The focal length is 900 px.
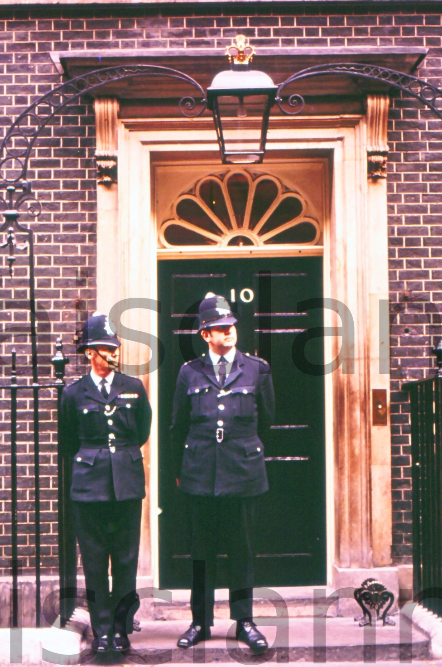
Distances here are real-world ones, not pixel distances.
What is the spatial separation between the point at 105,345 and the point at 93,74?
201 cm

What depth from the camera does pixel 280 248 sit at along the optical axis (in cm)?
715

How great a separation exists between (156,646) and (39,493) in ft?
4.99

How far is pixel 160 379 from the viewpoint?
7066mm

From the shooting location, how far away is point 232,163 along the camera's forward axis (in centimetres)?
585

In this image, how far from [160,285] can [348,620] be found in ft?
9.42

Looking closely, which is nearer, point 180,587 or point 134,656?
point 134,656

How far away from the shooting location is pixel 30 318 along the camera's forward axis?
664 cm

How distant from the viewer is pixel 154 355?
682 cm

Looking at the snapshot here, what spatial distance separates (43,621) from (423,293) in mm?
3696

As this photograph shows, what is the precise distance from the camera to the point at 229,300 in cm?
713

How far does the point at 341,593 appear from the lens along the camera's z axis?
6594 millimetres

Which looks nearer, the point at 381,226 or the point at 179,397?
the point at 179,397

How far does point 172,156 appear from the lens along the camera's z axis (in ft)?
23.0

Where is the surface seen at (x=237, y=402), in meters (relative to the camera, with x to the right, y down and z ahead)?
(0.10, 0.42, 5.59)

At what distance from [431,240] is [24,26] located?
3.54m

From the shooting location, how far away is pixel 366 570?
6571 millimetres

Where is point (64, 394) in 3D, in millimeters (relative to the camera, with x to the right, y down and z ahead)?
(-951, 371, 5519)

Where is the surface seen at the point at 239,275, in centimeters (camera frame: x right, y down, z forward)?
(15, -46, 714)

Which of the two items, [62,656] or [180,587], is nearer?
[62,656]

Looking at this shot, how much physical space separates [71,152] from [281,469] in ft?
9.58
